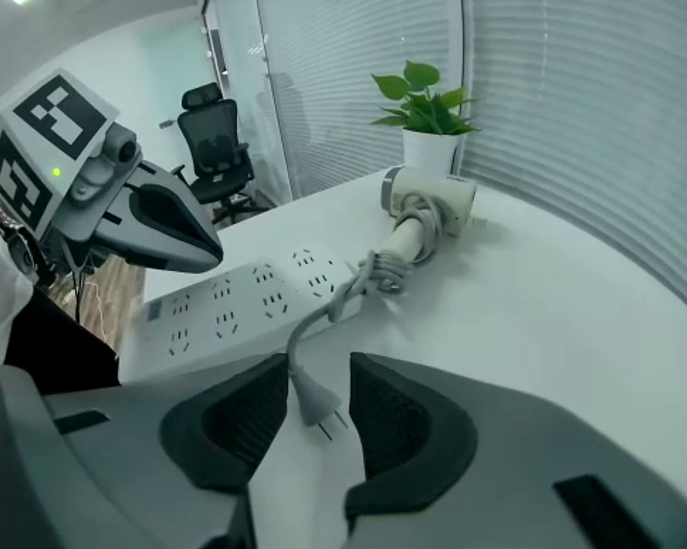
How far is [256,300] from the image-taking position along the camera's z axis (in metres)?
0.175

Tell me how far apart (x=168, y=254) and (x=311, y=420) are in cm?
16.0

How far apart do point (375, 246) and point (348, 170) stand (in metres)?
0.697

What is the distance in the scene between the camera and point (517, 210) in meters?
0.310

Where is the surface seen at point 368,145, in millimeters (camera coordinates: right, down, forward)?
(94, -448, 667)

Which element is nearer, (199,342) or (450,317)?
(199,342)

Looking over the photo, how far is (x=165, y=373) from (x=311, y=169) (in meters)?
1.155

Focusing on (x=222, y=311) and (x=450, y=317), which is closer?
(x=222, y=311)

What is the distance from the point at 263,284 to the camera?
185 millimetres

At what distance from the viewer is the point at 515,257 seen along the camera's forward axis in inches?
9.19

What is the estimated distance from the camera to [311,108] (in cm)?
78.5

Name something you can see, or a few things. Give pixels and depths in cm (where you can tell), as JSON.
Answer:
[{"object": "small potted plant", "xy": [430, 118], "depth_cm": 28.0}, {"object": "grey hair dryer", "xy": [427, 196]}, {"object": "white power strip", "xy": [243, 292], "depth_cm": 18.0}]

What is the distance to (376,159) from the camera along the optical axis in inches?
26.53

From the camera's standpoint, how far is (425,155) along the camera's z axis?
0.339 m

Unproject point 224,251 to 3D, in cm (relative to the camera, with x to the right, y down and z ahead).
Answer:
(-16.7, -2.9, 27.3)

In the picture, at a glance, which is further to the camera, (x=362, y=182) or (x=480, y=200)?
(x=362, y=182)

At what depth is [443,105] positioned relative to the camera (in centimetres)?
27.9

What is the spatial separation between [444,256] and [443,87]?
42.7 centimetres
